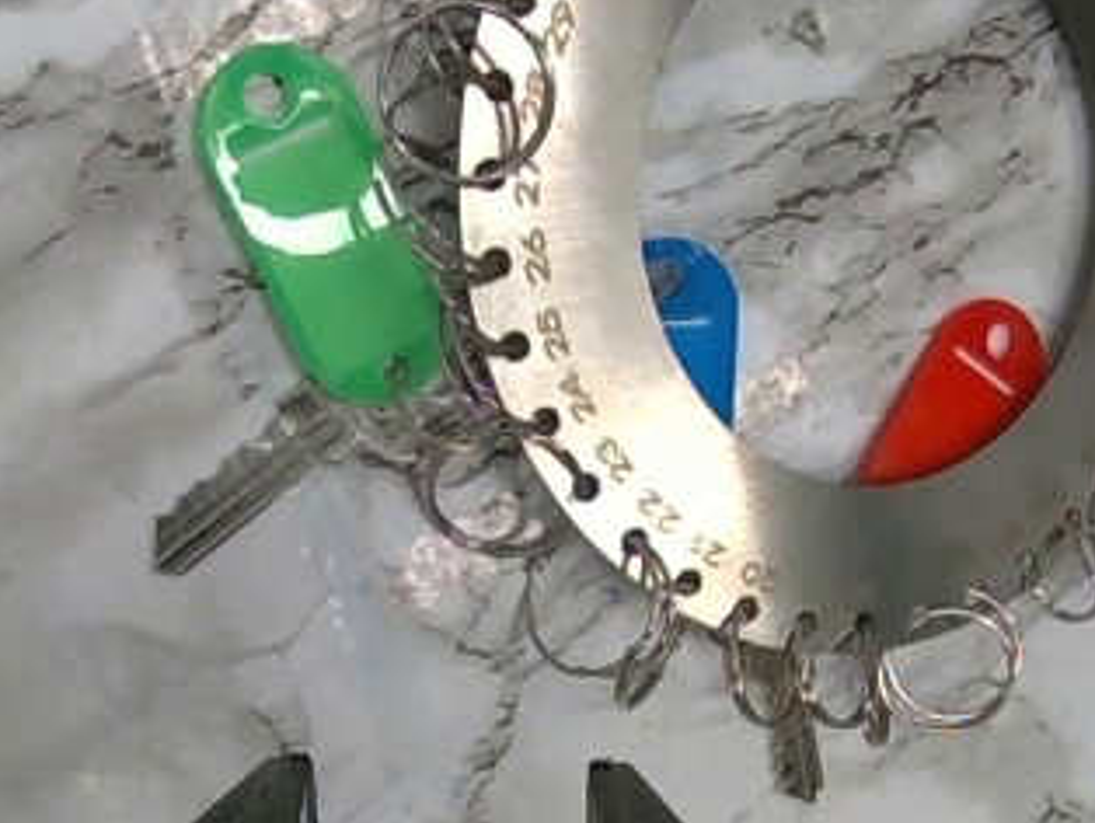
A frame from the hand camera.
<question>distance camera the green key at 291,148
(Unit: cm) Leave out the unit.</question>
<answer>17.9</answer>
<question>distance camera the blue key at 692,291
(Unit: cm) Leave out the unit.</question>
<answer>20.0</answer>
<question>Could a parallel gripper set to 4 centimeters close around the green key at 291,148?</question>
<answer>yes</answer>
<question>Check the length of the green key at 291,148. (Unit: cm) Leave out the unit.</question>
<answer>4.9</answer>
